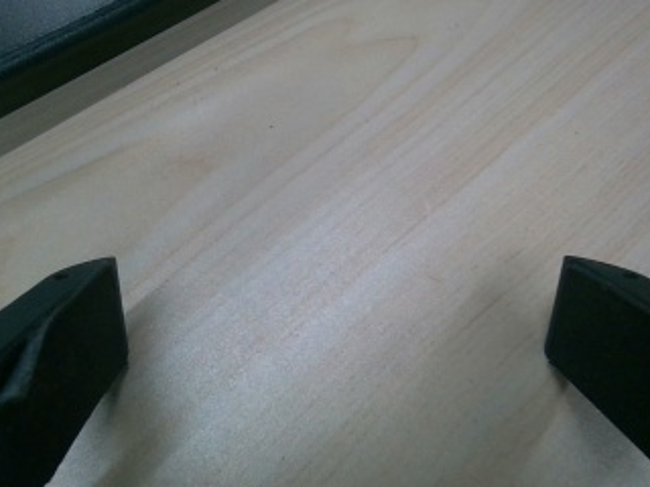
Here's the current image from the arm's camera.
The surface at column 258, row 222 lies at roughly 5 inches from the camera.
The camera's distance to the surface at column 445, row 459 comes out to 4 inches.
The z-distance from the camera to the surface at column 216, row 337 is 5 inches.
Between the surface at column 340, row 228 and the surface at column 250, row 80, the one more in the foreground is the surface at column 340, row 228.
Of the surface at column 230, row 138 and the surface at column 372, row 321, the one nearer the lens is the surface at column 372, row 321.
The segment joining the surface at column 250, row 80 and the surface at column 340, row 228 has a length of 3 inches.
